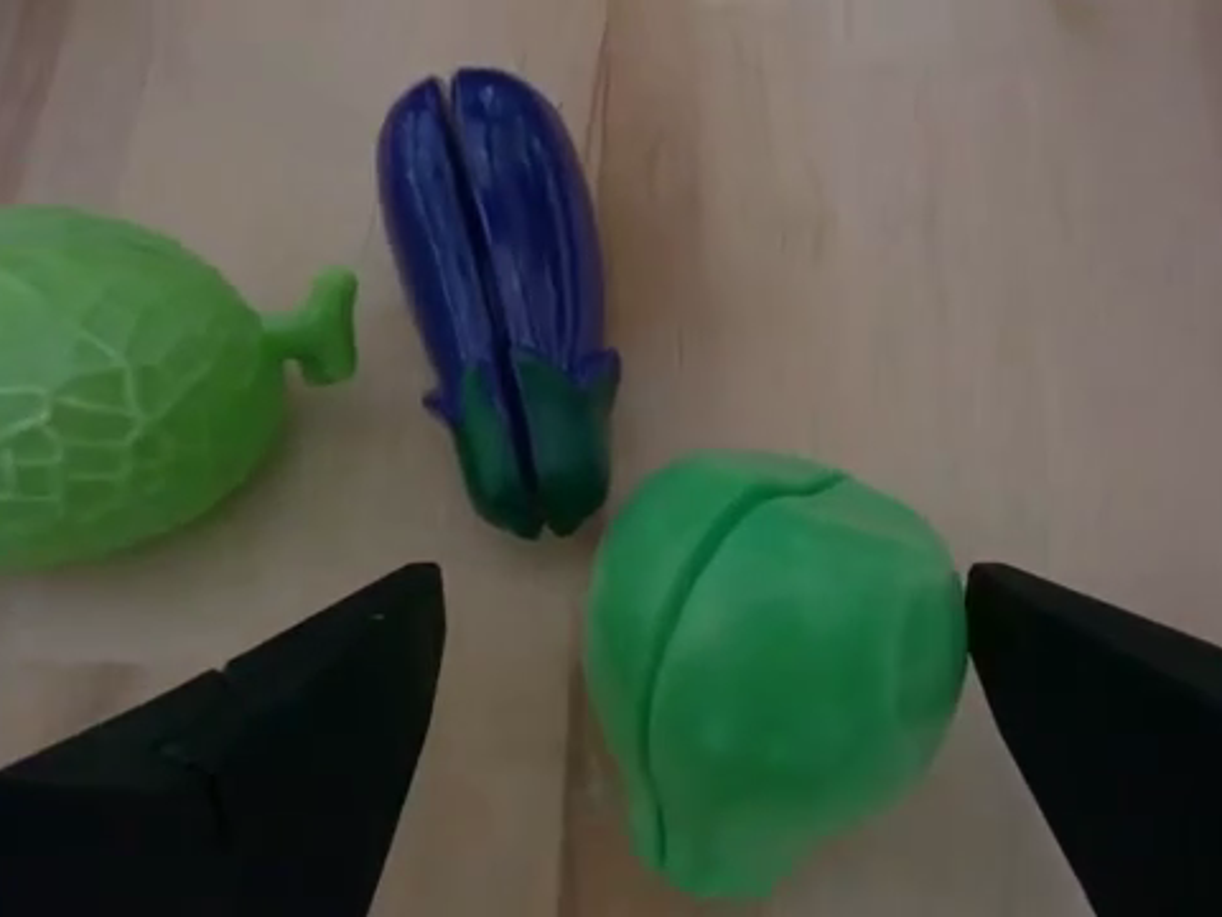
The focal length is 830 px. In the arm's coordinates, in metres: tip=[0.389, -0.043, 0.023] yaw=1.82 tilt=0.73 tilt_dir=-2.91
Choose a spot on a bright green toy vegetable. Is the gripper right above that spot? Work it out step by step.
Bright green toy vegetable: at (770, 663)
Where the gripper would land: (710, 609)
Gap right in the image ~ 0.005 m
Gap up in the image ~ -0.010 m
Image right, in the arm's axes = (cos(yaw), sin(yaw)) = (cos(1.82), sin(1.82)) = (-0.247, 0.969)
Image up, in the arm's axes = (-sin(yaw), cos(yaw)) = (-0.969, -0.247)
Move = gap right * image right + gap up * image up = 0.005 * (-0.247, 0.969) + (-0.010) * (-0.969, -0.247) = (0.008, 0.007) m
New position = tip + move = (0.389, -0.043) + (0.008, 0.007) = (0.397, -0.036) m
Distance to move = sqrt(0.008**2 + 0.007**2) = 0.011 m
Lined up (within 0.02 m)? 0.011 < 0.02, so yes
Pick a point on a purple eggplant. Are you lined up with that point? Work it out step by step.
Purple eggplant: at (497, 281)
Where the gripper would land: (710, 609)
Gap right in the image ~ -0.030 m
Gap up in the image ~ 0.047 m
Image right, in the arm's axes = (cos(yaw), sin(yaw)) = (cos(1.82), sin(1.82)) = (-0.247, 0.969)
Image up, in the arm's axes = (-sin(yaw), cos(yaw)) = (-0.969, -0.247)
Move = gap right * image right + gap up * image up = -0.030 * (-0.247, 0.969) + 0.047 * (-0.969, -0.247) = (-0.038, -0.041) m
New position = tip + move = (0.389, -0.043) + (-0.038, -0.041) = (0.351, -0.084) m
Distance to move = sqrt((-0.038)**2 + (-0.041)**2) = 0.056 m
Lined up (within 0.02 m)? 0.056 >= 0.02, so no
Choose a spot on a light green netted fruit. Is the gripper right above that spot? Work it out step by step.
Light green netted fruit: at (31, 383)
Where the gripper would land: (710, 609)
Gap right in the image ~ -0.086 m
Gap up in the image ~ 0.024 m
Image right, in the arm's axes = (cos(yaw), sin(yaw)) = (cos(1.82), sin(1.82)) = (-0.247, 0.969)
Image up, in the arm's axes = (-sin(yaw), cos(yaw)) = (-0.969, -0.247)
Move = gap right * image right + gap up * image up = -0.086 * (-0.247, 0.969) + 0.024 * (-0.969, -0.247) = (-0.002, -0.089) m
New position = tip + move = (0.389, -0.043) + (-0.002, -0.089) = (0.387, -0.132) m
Distance to move = sqrt((-0.002)**2 + (-0.089)**2) = 0.089 m
Lined up (within 0.02 m)? 0.089 >= 0.02, so no
